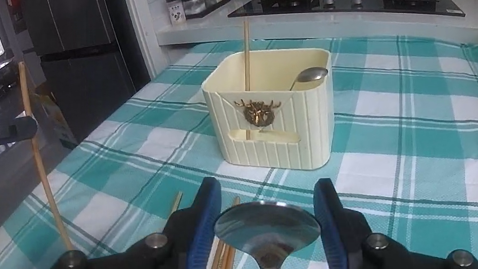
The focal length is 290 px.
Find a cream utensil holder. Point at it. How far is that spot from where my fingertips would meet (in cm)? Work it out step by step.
Where the fingertips would meet: pixel (268, 187), depth ≈ 12.9 cm
Cream utensil holder: pixel (290, 126), depth ≈ 35.4 cm
Forward = object depth − fingertip depth = 35.4 − 12.9 = 22.5 cm
Right of the fingertips ≈ 2.9 cm
Down from the fingertips ≈ -1.2 cm
Distance = √(forward² + right² + down²) = √(22.5² + 2.9² + (-1.2)²) = 22.7 cm
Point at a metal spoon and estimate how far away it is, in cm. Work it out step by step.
Location: (314, 73)
Edges: (294, 81), (326, 68)
Size in the image = √((326 − 294)² + (81 − 68)²) = 35 px
Real size ≈ 4.5 cm
Distance from the camera = focal length × real size / size in the image = 290 × 4.5 / 35 = 37.3 cm
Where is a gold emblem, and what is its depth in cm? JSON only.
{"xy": [259, 114], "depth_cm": 35.3}
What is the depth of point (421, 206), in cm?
29.8
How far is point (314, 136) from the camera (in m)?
0.36
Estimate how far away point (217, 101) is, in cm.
36.4
